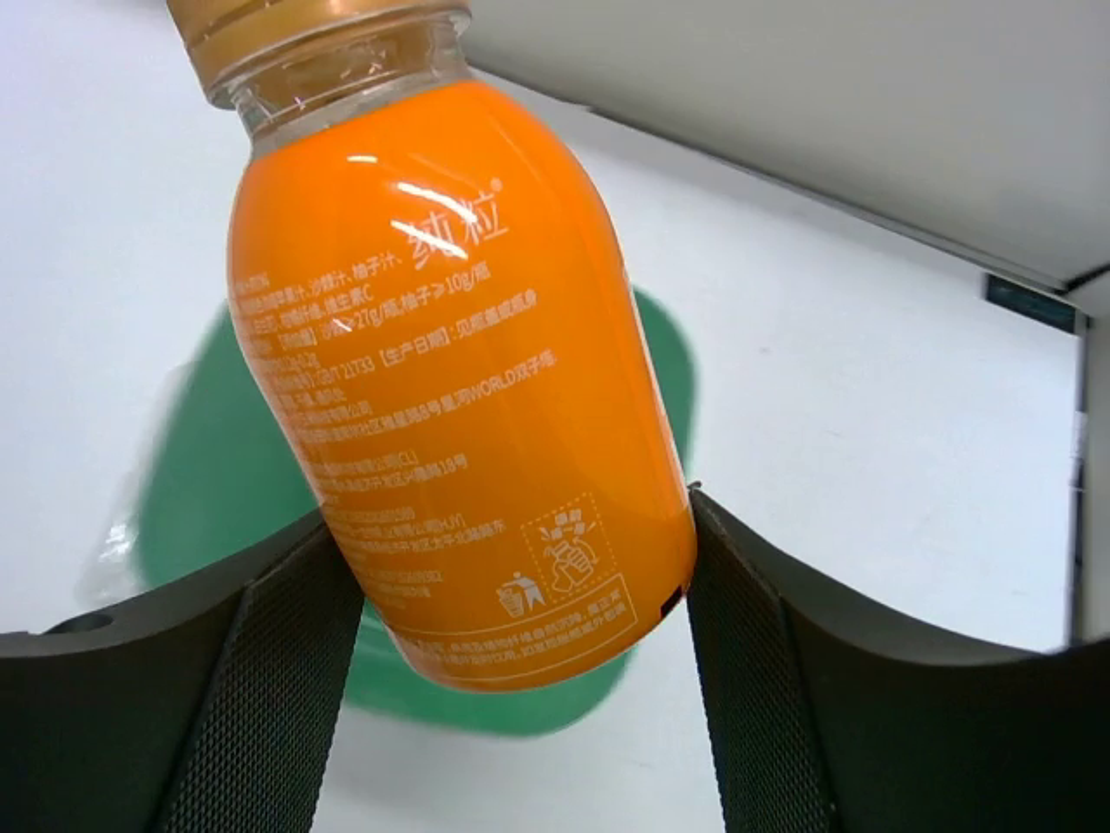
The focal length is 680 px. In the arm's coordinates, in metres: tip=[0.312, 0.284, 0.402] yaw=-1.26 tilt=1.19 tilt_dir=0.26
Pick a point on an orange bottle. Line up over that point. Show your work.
Orange bottle: pixel (437, 325)
Where the gripper would land: (526, 502)
Gap right in the image ≈ -0.019 m
Gap up in the image ≈ 0.011 m
Image right, in the arm's axes = (cos(yaw), sin(yaw)) = (cos(-1.26), sin(-1.26)) = (0.306, -0.952)
Image up, in the arm's axes = (-sin(yaw), cos(yaw)) = (0.952, 0.306)
Move = gap right × image right + gap up × image up = -0.019 × (0.306, -0.952) + 0.011 × (0.952, 0.306) = (0.005, 0.021) m
Target = tip + move = (0.312, 0.284) + (0.005, 0.021) = (0.317, 0.305) m
Length of the move = √(0.005² + 0.021²) = 0.022 m
Already lined up (within 0.02 m)? 0.022 ≥ 0.02, so no
